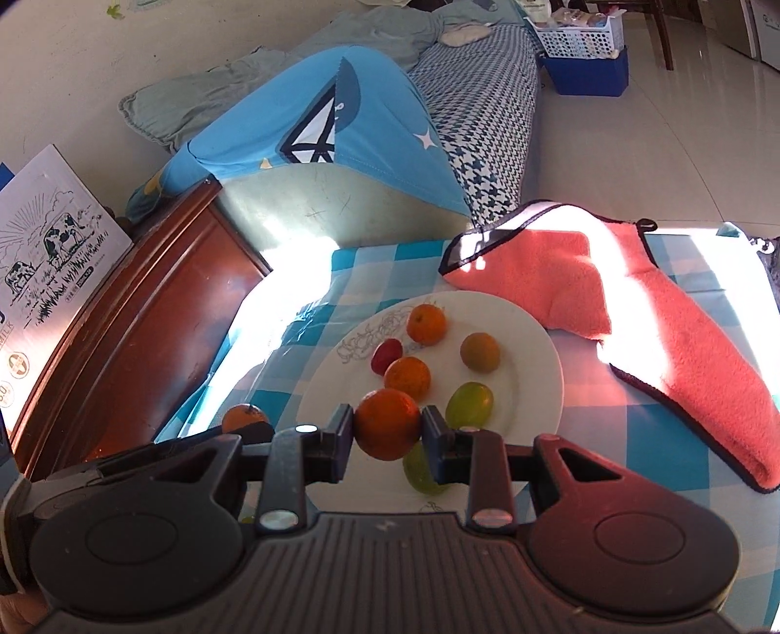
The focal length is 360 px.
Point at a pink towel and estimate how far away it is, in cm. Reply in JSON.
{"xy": [683, 350], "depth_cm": 15.3}
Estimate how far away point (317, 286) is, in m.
0.442
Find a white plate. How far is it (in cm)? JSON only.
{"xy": [531, 341], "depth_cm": 23.6}
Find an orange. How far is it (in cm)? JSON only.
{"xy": [387, 424], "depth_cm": 12.6}
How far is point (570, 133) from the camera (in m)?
1.041
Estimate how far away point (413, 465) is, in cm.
20.3
